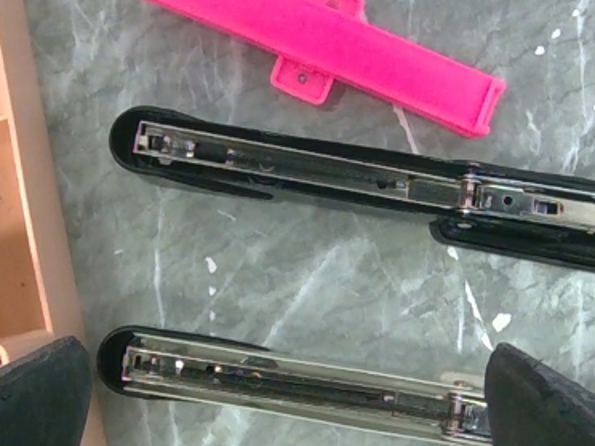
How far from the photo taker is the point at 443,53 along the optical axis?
308 mm

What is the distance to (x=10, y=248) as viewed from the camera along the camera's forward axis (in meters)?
0.279

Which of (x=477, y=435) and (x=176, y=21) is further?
(x=176, y=21)

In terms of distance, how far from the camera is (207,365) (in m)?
0.269

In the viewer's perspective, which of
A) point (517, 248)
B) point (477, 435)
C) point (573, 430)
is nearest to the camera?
point (573, 430)

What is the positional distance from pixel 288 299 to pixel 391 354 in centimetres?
5.0

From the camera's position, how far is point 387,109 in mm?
305

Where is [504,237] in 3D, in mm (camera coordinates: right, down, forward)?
(88, 6, 292)

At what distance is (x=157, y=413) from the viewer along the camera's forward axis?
291 mm

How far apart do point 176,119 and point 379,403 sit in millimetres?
140

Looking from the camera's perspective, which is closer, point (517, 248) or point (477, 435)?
point (477, 435)

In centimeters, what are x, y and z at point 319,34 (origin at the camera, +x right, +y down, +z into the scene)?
(0.9, -7.7, 28.7)

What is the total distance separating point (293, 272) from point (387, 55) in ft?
0.325

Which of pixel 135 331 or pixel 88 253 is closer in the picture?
pixel 135 331

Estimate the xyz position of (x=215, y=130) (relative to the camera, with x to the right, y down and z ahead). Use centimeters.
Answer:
(-3.3, -3.7, 28.2)

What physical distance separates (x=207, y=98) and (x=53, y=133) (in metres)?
0.067

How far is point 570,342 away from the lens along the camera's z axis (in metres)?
0.299

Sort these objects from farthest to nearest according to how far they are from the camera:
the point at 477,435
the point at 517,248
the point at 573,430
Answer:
the point at 517,248
the point at 477,435
the point at 573,430

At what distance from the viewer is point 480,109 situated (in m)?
0.290

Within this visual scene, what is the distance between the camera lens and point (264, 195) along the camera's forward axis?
294 mm

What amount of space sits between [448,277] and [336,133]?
79mm

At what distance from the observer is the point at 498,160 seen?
0.305 meters

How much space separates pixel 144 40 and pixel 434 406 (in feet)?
0.643
